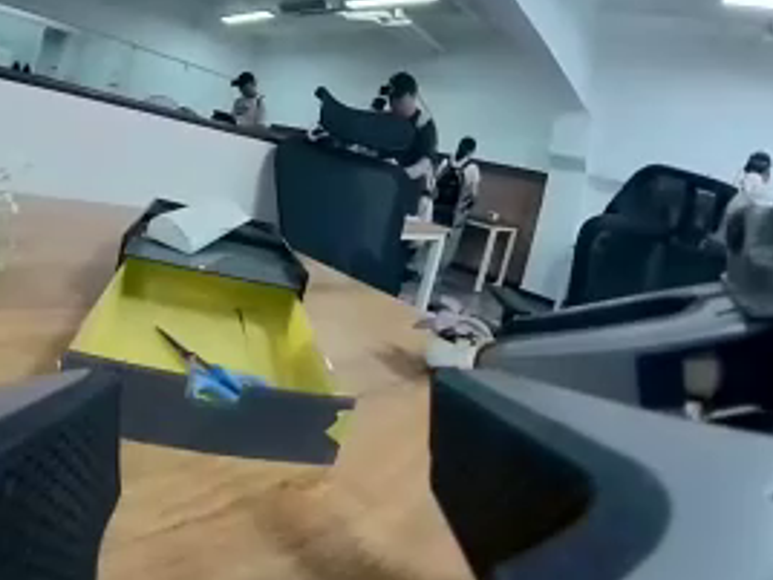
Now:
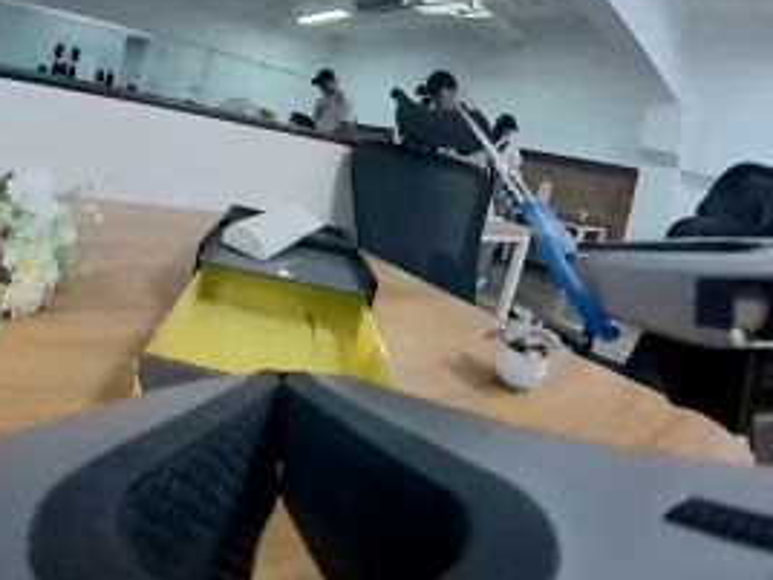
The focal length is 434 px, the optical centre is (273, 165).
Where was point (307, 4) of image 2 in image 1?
[231, 4]
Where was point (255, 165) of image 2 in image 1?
[178, 159]
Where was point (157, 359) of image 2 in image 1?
[81, 357]
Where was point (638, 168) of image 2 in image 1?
[547, 172]
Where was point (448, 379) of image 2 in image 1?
[379, 370]
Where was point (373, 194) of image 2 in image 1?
[296, 191]
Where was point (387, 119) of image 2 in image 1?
[307, 120]
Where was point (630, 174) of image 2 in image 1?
[539, 178]
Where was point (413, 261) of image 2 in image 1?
[335, 256]
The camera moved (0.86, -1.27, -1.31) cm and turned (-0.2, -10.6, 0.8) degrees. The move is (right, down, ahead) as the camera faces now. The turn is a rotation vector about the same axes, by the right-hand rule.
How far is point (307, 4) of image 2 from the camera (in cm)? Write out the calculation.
Same point in image 1: (231, 4)
Lens distortion: small
Corrected for the turn = (231, 4) rotated by (0.2, 10.6, -0.8) degrees = (309, 3)
Disparity in x = 309 - 307 = 2 px, too small to triangulate
Depth ~ 548.4 cm
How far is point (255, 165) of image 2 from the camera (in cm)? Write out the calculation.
Same point in image 1: (178, 159)
Lens distortion: small
Corrected for the turn = (178, 159) rotated by (0.2, 10.6, -0.8) degrees = (260, 158)
Disparity in y = 158 - 165 = -7 px, too small to triangulate
Depth ~ 103.0 cm
